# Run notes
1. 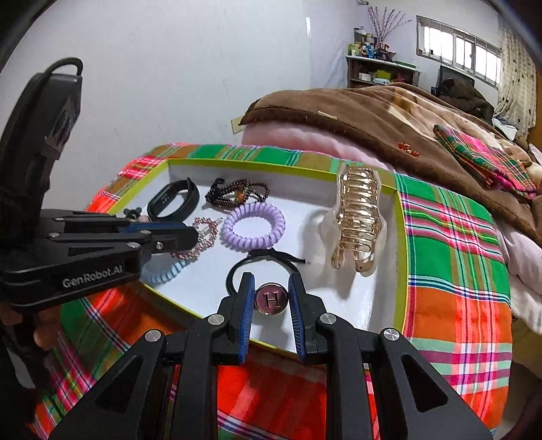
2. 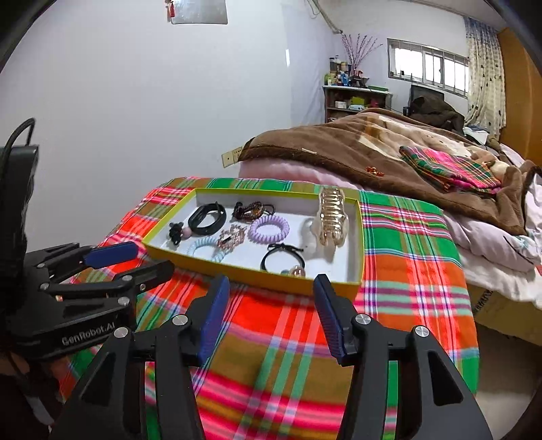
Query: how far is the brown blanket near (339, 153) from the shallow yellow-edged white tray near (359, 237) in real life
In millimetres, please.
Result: Looks like 367 millimeters.
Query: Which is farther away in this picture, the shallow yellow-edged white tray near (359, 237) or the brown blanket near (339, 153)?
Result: The brown blanket sits farther back.
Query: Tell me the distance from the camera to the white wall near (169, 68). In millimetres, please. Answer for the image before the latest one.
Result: I'd estimate 641 millimeters.
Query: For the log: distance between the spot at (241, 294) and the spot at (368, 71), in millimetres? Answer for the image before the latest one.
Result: It comes to 2456 millimeters.
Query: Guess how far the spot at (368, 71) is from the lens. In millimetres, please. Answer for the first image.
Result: Roughly 1545 millimeters.
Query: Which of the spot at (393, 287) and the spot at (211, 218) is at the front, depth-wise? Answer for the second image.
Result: Going with the spot at (393, 287).
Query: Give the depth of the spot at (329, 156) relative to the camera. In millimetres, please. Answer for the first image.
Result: It's roughly 258 millimeters from the lens.
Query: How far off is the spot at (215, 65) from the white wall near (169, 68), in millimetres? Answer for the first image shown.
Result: About 255 millimeters, straight-line.
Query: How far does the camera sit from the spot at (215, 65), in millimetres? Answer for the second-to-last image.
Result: Its depth is about 789 millimeters.
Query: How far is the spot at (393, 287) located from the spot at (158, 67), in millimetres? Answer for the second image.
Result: Approximately 1166 millimeters.
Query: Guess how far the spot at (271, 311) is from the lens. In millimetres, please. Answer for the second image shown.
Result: It's about 197 millimeters away.
